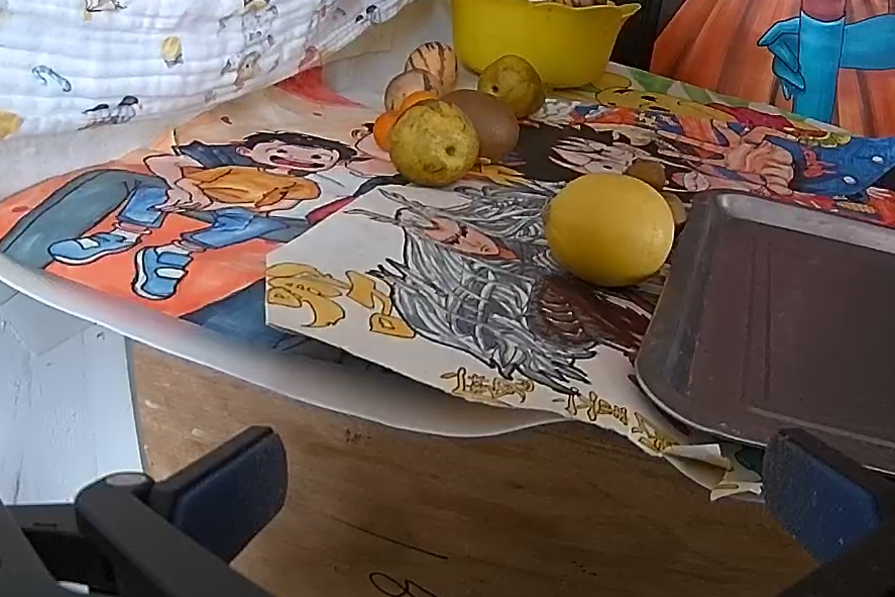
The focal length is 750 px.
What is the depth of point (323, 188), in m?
0.420
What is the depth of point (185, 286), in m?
0.274
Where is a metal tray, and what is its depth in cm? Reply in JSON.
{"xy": [885, 342], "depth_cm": 34.5}
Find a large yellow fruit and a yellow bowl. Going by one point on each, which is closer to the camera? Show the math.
Large yellow fruit: pixel (610, 228), depth: about 33.4 cm
Yellow bowl: pixel (560, 41), depth: about 72.8 cm
Comparison: 33.4 < 72.8
Closer to the camera: large yellow fruit
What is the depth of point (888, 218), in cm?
55.2
